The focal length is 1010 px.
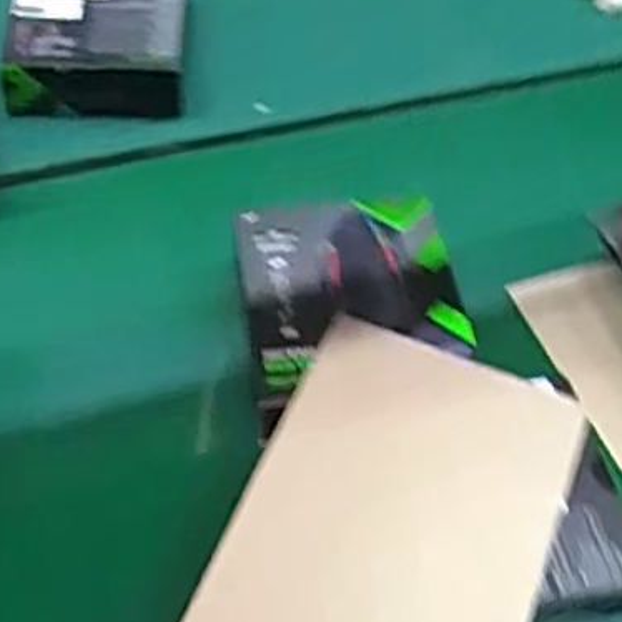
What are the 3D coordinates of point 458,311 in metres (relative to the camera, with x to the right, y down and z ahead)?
(0.109, 0.001, 0.747)

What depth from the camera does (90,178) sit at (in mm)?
902

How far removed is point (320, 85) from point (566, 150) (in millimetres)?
339

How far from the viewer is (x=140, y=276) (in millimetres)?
801

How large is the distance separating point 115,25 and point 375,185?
296 mm

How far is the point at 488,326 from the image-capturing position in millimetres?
801

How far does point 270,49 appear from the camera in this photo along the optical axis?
48.49 inches

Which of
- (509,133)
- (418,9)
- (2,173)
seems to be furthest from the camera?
(418,9)

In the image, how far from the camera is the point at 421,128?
103.8 centimetres

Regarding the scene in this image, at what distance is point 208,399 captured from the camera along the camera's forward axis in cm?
70.2

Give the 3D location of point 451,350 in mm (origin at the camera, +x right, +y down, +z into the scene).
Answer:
(104, 29, 748)

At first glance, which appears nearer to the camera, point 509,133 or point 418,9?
point 509,133

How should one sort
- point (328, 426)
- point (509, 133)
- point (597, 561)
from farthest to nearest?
point (509, 133) → point (328, 426) → point (597, 561)

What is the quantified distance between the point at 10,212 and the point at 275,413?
33.2 cm

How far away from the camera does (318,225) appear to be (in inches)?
31.21

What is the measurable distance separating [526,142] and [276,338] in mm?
495

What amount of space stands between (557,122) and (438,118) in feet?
0.48

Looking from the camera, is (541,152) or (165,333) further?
(541,152)

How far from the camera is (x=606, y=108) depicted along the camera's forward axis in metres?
1.12

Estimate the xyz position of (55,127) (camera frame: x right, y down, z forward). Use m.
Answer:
(-0.239, -0.172, 0.941)

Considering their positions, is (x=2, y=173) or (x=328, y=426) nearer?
(x=328, y=426)

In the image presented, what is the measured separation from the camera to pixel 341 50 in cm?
129.4
